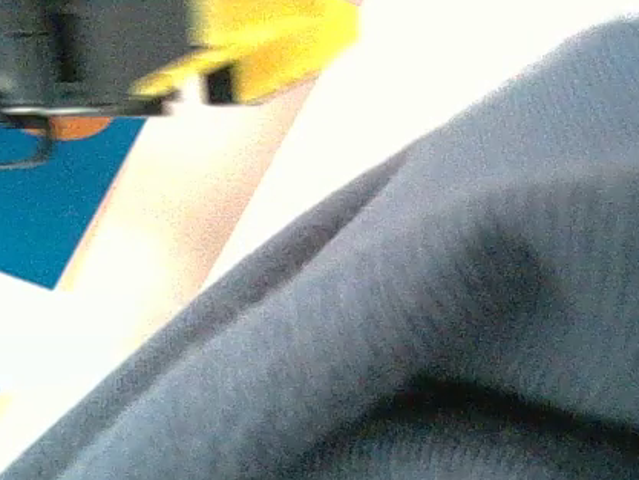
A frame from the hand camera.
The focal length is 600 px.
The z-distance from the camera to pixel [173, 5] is 17.1 centimeters.
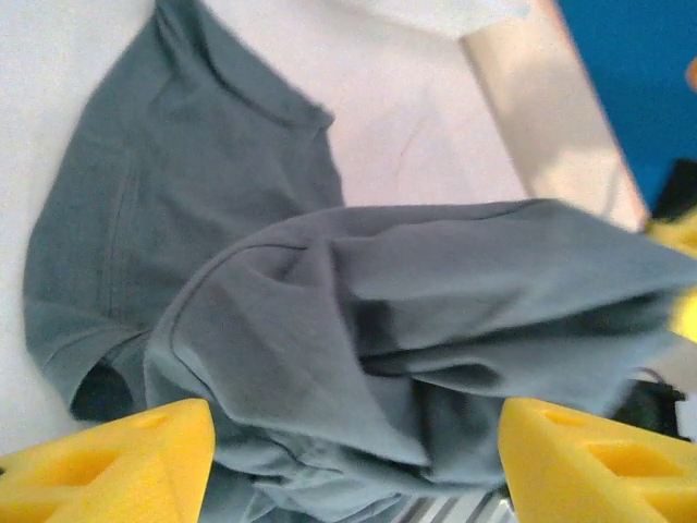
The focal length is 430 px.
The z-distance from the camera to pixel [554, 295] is 12.3 centimeters.
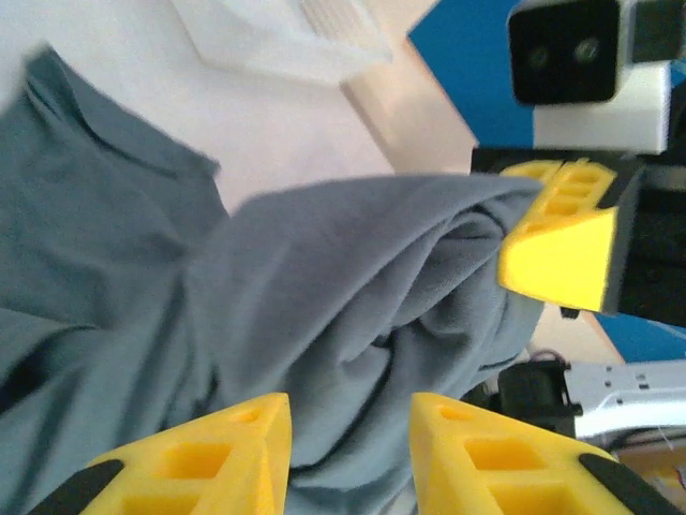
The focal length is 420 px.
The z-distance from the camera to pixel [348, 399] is 13.3 centimeters.
